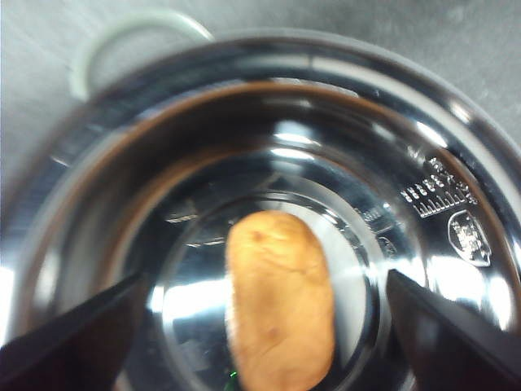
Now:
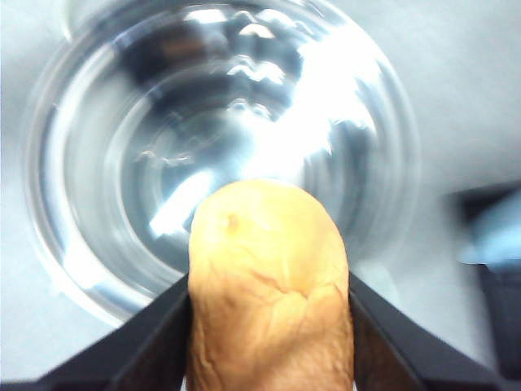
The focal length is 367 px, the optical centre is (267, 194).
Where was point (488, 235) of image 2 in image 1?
out of view
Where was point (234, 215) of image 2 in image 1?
moved
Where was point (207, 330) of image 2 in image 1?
moved
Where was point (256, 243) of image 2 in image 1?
moved
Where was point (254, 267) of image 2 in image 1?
moved
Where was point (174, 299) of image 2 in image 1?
on the gripper
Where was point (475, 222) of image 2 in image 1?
out of view
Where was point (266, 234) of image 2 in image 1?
moved
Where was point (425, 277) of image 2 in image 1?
out of view
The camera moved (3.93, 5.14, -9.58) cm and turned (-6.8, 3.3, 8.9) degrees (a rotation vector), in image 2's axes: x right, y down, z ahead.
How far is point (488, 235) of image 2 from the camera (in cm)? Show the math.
Match in image 1: out of view, so can't triangulate
Depth by eye ≈ 35.1 cm
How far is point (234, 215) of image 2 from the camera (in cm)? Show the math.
Match in image 1: it moved, so can't triangulate
Depth by eye ≈ 10.6 cm
